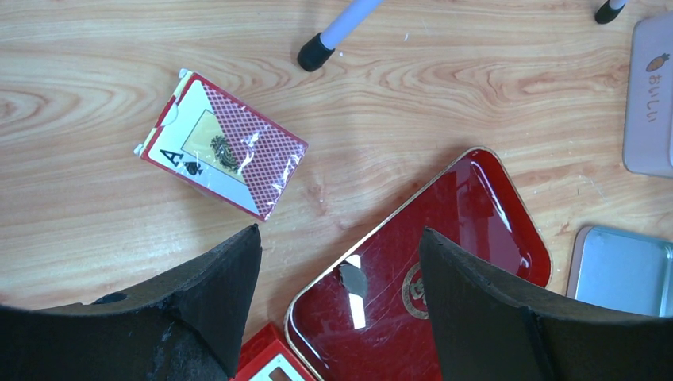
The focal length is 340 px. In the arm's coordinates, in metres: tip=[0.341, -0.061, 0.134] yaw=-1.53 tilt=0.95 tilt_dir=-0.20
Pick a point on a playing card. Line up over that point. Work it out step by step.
Playing card: at (213, 142)
Going straight down, the gripper lands at: (288, 217)
Error right in the image ≈ -0.056 m
Error up in the image ≈ 0.051 m
Image right, in the arm's axes = (cos(yaw), sin(yaw)) = (cos(-1.53), sin(-1.53)) = (0.041, -0.999)
Image up, in the arm's axes = (-sin(yaw), cos(yaw)) = (0.999, 0.041)
Move = error right × image right + error up × image up = -0.056 × (0.041, -0.999) + 0.051 × (0.999, 0.041) = (0.049, 0.058) m
Goal = tip + move = (0.341, -0.061) + (0.049, 0.058) = (0.390, -0.003) m
Distance to move = √(0.049² + 0.058²) = 0.076 m
Lined up to begin with (within 0.02 m)? 0.076 ≥ 0.02, so no
